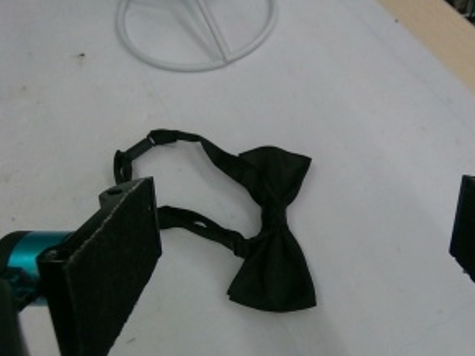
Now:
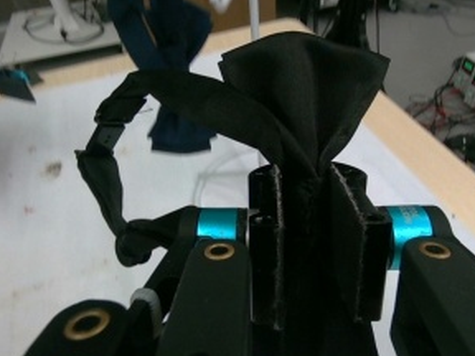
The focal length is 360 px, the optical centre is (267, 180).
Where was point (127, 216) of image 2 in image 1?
[43, 43]
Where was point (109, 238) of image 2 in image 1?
[26, 65]
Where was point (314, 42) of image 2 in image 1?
moved
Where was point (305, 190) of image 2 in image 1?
moved
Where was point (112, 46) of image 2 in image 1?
out of view
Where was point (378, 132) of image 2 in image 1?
out of view
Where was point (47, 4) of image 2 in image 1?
out of view
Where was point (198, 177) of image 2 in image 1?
out of view
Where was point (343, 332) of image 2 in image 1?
on the gripper
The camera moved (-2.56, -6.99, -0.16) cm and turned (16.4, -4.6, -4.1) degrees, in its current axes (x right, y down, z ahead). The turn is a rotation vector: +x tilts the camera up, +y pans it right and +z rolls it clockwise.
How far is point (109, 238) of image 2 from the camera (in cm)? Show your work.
In image 1: (26, 65)
Lens distortion: small
Corrected for the turn = (26, 65) rotated by (-16.4, 4.6, 4.1) degrees = (81, 160)
Disparity in y = 160 - 238 = -78 px
Pixels from centre = 160 - 180 = -20 px
Depth = (focal length * move down - pixels from centre * move ahead) / disparity = (360 * (-6.99) - (-20) * (-0.16)) / (-78) = (-2516.4 - 3.2) / (-78) = -2519.6 / (-78) = 32.3 cm
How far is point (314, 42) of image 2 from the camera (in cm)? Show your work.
In image 1: it moved, so can't triangulate
Depth by eye ~ 9.0 cm
